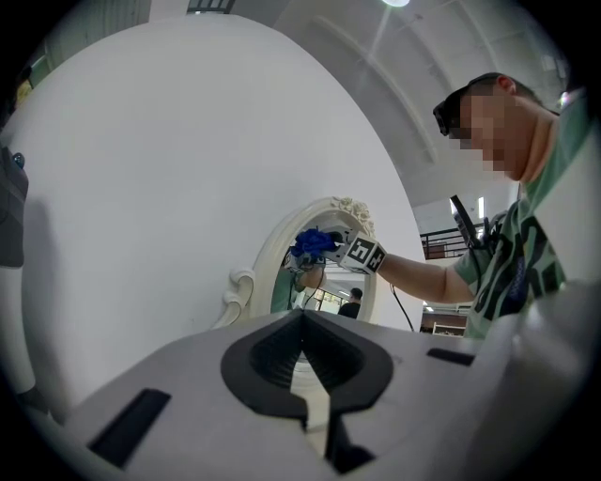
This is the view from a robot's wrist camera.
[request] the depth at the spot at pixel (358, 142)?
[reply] Around 0.828 m
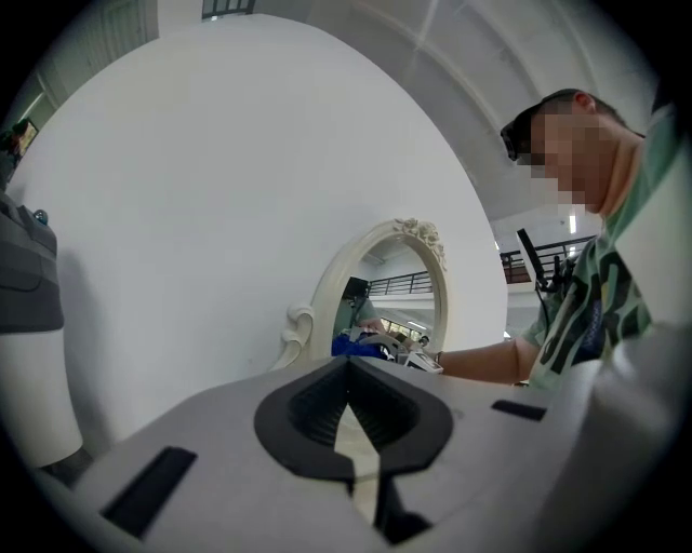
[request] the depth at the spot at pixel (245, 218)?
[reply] Around 0.335 m
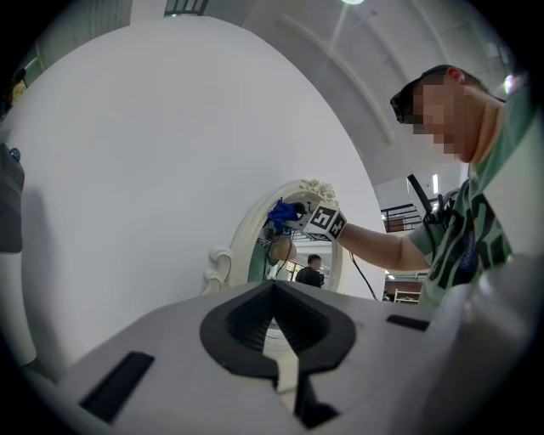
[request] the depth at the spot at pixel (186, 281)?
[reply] Around 0.272 m
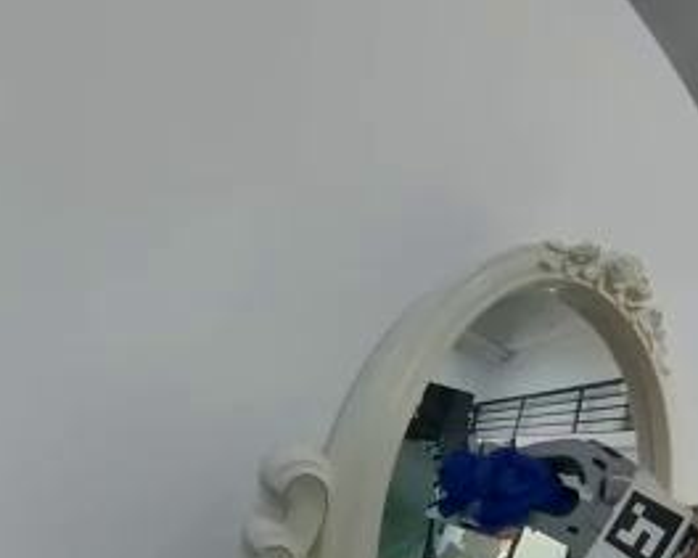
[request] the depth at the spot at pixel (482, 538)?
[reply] Around 0.361 m
